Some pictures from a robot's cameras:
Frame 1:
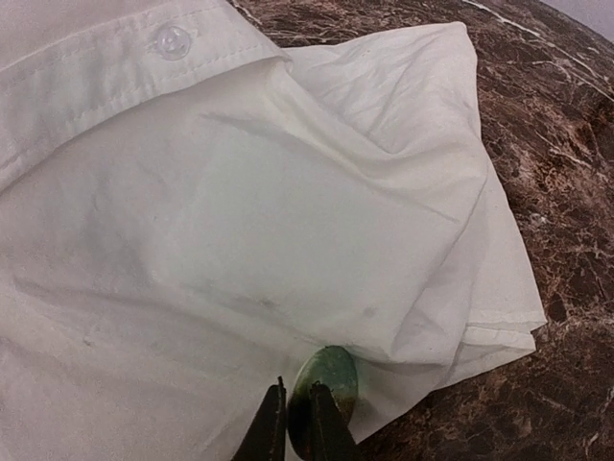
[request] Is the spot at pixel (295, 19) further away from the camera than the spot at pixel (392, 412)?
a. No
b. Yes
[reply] b
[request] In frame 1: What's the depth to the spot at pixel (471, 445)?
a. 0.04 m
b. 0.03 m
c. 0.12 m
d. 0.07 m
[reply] c
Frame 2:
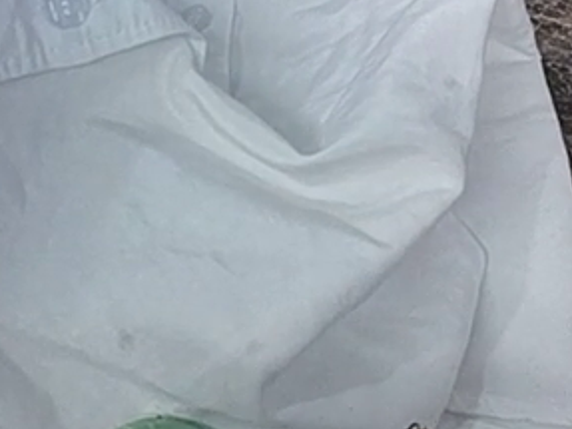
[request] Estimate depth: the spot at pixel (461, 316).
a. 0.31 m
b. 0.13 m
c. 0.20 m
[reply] c
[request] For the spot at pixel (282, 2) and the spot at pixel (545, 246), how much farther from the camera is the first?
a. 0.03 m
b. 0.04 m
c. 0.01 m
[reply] b
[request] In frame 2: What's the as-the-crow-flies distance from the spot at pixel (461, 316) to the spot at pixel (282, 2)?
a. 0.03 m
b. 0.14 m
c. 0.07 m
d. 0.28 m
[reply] b
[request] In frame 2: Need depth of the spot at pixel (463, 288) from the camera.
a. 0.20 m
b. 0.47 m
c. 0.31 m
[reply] a
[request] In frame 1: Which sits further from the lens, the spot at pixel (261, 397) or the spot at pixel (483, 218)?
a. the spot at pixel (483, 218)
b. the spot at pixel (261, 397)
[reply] a
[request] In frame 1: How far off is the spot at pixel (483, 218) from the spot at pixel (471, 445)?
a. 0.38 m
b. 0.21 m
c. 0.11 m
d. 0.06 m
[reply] c
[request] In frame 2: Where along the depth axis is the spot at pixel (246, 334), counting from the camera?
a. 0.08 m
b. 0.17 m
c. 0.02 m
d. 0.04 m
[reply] b
